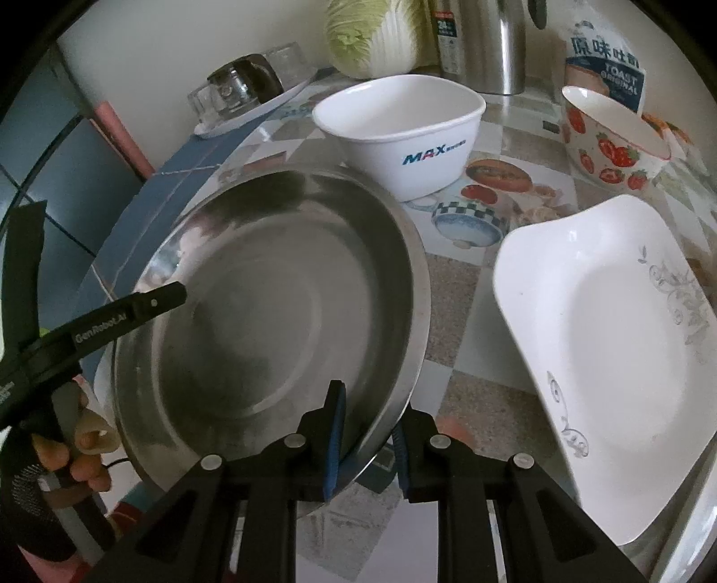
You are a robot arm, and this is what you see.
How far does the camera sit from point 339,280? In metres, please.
0.160 metres

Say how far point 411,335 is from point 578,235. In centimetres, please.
11.7 centimetres

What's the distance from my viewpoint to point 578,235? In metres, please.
0.117 metres

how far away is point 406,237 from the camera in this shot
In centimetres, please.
12.4 centimetres

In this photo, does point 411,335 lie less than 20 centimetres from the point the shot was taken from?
yep

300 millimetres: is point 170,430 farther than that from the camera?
nope

